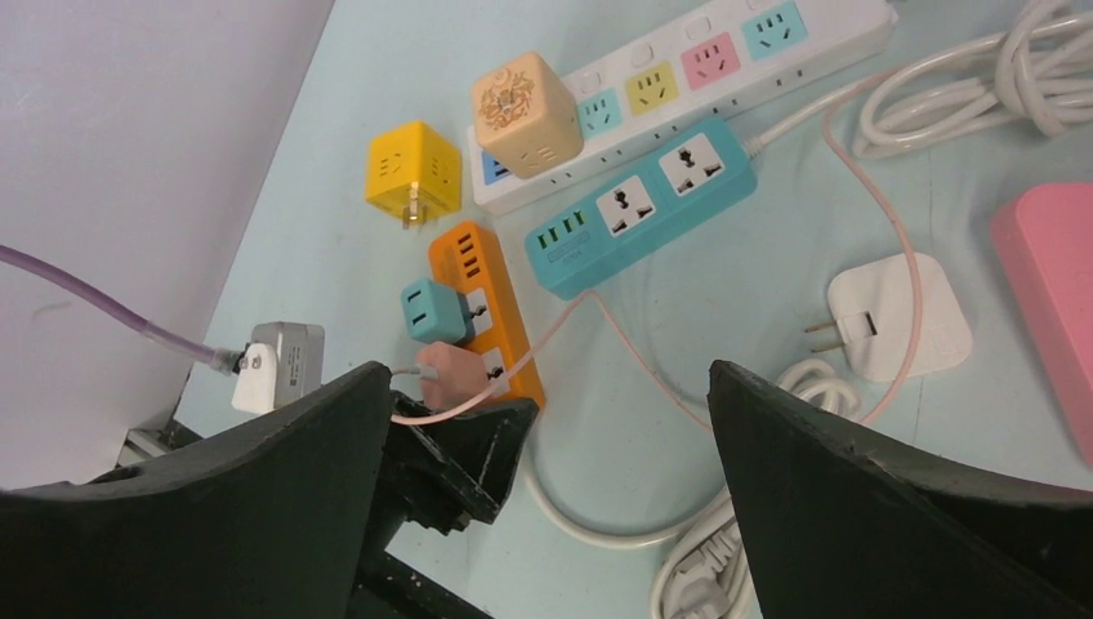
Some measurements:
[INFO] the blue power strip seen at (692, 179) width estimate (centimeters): 5.6
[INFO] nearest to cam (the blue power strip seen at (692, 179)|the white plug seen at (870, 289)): white plug
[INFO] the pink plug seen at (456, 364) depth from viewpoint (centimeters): 35.8
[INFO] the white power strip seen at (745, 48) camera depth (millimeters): 358
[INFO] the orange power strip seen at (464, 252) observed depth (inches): 16.9
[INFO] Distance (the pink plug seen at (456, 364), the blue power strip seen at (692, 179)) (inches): 7.5
